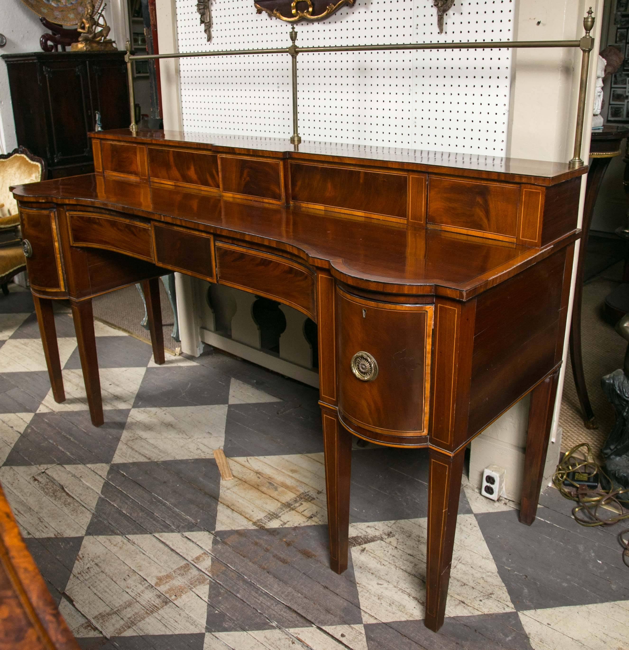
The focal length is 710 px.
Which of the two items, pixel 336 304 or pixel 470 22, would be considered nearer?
pixel 336 304

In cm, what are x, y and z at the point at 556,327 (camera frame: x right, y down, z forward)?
(73, 1, 216)

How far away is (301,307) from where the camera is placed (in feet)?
6.75

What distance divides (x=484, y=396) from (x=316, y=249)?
0.58 meters

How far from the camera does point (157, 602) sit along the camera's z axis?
211 centimetres

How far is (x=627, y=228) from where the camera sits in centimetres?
361

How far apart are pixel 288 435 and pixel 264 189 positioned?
107cm

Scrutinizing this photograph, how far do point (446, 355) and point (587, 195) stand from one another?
1.34 metres

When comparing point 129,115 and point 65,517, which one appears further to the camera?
point 129,115

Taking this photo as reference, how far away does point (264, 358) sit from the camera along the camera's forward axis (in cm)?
358

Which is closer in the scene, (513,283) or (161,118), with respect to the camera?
(513,283)

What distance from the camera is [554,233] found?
1.95m

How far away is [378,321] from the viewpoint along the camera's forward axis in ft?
5.52

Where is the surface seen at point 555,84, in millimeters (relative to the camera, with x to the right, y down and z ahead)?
(707, -703, 2086)

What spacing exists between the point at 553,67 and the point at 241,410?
1928 millimetres

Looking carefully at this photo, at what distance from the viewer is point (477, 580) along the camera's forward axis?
2168mm

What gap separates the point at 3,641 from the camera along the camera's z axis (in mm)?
633

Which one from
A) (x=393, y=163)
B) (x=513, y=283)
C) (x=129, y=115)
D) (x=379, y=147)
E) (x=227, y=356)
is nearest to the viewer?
(x=513, y=283)

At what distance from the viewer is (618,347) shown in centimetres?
404

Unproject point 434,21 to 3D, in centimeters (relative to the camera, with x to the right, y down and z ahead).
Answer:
(39, -99, 233)

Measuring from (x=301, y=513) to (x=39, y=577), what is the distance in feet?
6.16

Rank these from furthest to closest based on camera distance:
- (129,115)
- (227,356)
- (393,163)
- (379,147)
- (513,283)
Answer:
(129,115)
(227,356)
(379,147)
(393,163)
(513,283)

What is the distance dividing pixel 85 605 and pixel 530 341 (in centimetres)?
151
